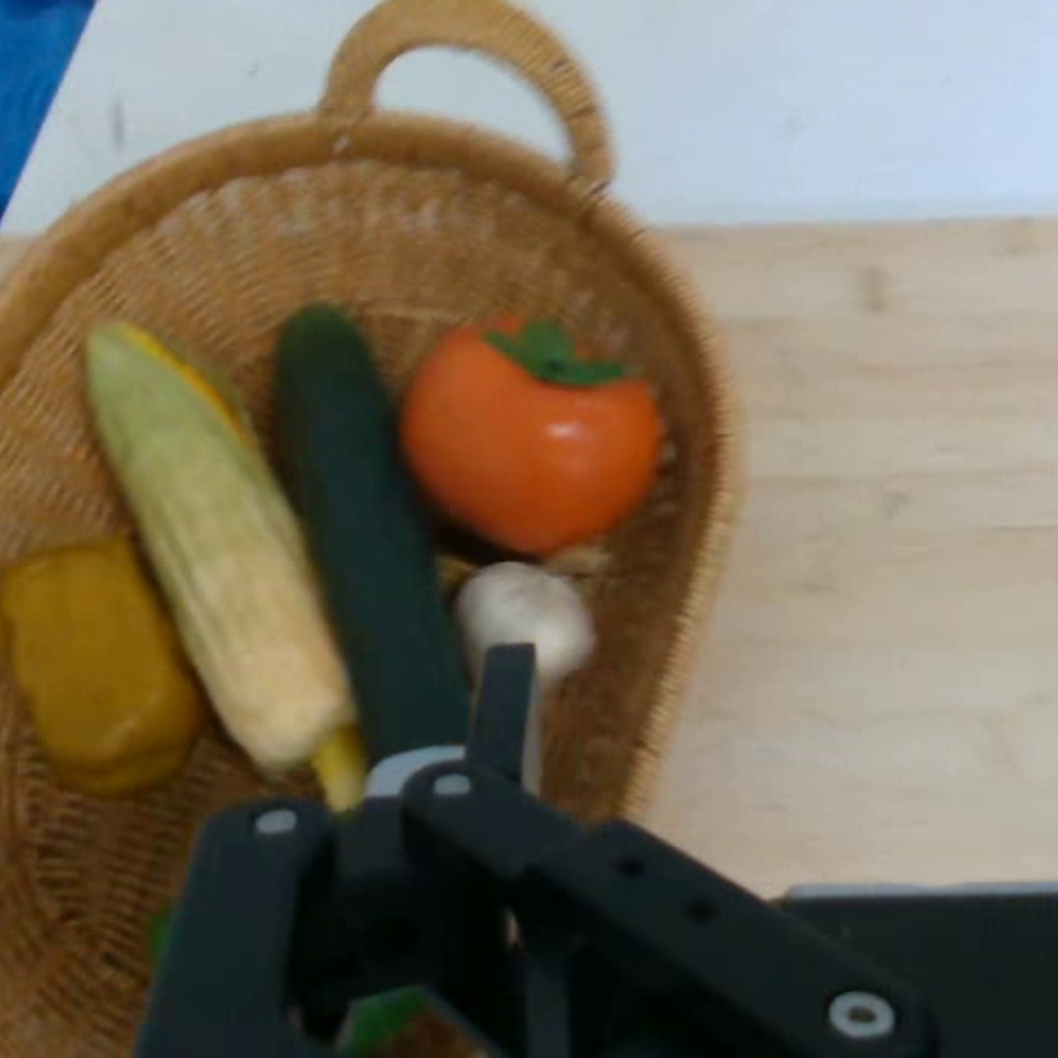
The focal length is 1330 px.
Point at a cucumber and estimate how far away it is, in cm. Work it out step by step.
Position in the image: (371, 552)
Endpoints: (310, 548), (424, 514)
Apparent span = √((424 - 310)² + (548 - 514)²) = 119 px
Real span ≈ 3.9 cm
Distance from the camera = focal length · real span / apparent span = 1330 · 3.9 / 119 = 43.6 cm
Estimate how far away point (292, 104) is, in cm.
59.5
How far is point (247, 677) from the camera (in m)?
0.428
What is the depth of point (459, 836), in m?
0.127
